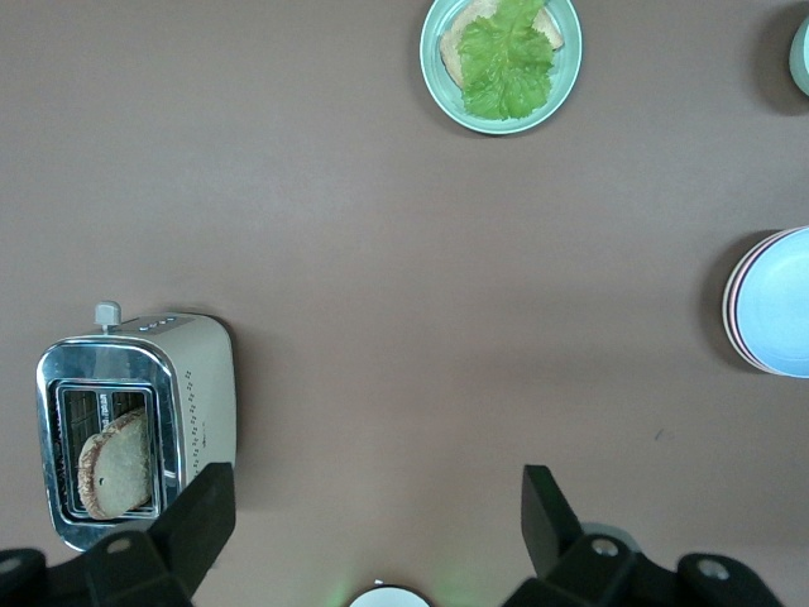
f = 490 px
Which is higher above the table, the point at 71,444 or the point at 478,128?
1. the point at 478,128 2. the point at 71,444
2.

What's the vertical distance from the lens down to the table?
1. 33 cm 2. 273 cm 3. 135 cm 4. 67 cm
4.

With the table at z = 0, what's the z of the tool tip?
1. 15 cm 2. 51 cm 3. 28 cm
2.

